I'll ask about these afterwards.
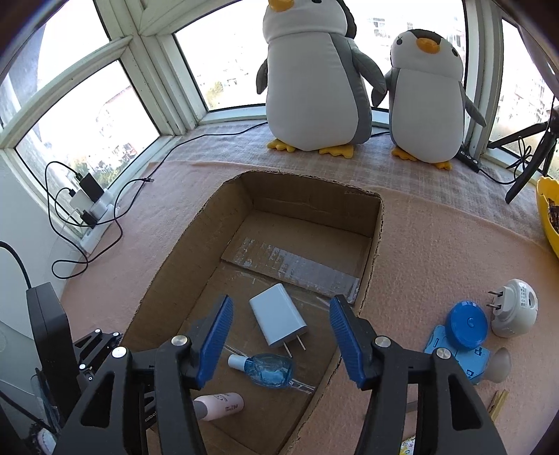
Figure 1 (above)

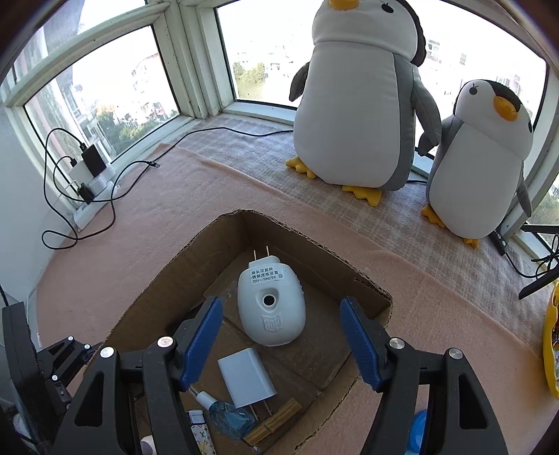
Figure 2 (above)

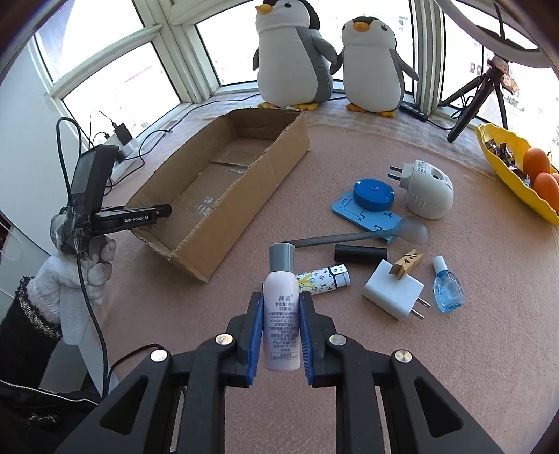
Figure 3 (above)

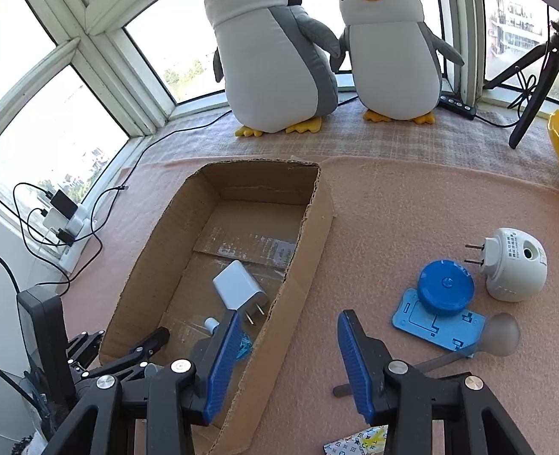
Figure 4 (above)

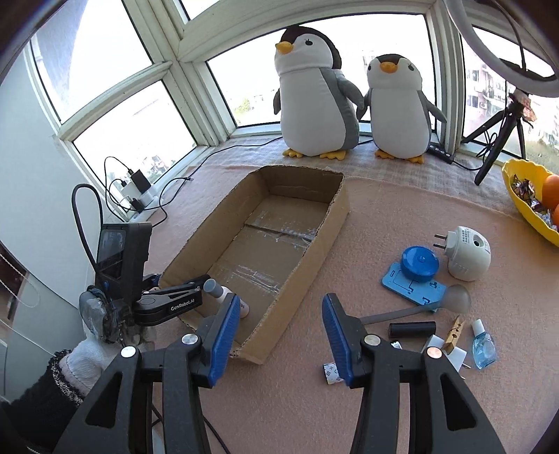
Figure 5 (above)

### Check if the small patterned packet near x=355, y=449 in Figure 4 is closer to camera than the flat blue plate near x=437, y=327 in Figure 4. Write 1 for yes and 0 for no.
1

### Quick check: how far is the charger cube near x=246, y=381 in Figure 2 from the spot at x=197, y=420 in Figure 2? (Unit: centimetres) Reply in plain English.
Close to 6.7 centimeters.

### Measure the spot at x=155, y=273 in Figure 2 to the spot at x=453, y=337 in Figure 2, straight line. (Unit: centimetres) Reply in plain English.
Looks like 36.4 centimeters.

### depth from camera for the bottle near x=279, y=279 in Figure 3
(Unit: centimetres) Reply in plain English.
That's 10.9 centimeters.

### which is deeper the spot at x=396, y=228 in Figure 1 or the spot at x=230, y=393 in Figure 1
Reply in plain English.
It would be the spot at x=396, y=228 in Figure 1.

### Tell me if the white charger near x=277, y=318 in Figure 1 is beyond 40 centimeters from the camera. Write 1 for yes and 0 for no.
0

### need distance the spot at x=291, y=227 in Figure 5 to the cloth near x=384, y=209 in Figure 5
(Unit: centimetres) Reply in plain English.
Around 14.6 centimeters.

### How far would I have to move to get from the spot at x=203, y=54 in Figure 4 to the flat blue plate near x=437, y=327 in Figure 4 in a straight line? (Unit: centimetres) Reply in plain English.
Just about 63.2 centimeters.

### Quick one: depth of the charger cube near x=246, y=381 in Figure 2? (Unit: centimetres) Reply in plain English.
The charger cube near x=246, y=381 in Figure 2 sits about 14.7 centimeters away.

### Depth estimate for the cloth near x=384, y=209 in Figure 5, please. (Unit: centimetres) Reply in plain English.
29.8 centimeters, roughly.

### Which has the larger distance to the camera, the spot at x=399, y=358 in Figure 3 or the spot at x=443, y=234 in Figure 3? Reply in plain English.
That's the spot at x=443, y=234 in Figure 3.

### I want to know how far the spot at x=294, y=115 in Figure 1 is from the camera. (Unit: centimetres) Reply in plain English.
28.6 centimeters from the camera.

